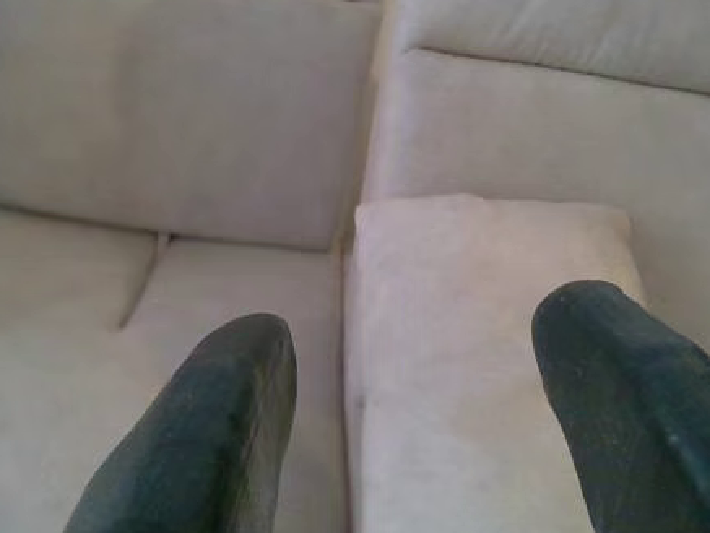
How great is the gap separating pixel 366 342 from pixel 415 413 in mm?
99

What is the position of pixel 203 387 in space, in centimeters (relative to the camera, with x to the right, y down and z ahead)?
(-1.7, 1.3, 7.3)

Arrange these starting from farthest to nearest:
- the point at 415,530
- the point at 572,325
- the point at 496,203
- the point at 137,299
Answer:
1. the point at 137,299
2. the point at 496,203
3. the point at 415,530
4. the point at 572,325

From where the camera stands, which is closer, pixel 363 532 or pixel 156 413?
pixel 156 413

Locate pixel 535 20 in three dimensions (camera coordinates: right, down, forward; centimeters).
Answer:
(19.5, -26.5, 71.3)

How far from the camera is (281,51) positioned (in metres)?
0.978

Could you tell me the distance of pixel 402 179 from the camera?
72.7 cm

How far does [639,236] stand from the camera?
30.55 inches

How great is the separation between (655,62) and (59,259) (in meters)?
0.827

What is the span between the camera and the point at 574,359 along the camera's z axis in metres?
0.091

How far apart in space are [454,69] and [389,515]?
1.538 ft

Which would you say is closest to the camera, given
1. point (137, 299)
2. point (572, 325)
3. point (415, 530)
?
point (572, 325)

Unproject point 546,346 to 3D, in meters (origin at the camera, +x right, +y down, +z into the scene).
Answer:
(0.030, 0.013, 0.103)

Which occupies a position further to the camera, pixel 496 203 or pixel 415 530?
pixel 496 203

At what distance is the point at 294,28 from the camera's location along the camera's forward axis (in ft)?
3.183

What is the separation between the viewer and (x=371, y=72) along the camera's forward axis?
3.261ft

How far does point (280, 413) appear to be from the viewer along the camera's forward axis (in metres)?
0.088

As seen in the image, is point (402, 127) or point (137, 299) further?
point (137, 299)

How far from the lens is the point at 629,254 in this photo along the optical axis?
0.711 meters

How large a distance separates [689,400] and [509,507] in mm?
424

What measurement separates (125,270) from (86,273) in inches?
2.11

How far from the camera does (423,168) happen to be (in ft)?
2.380
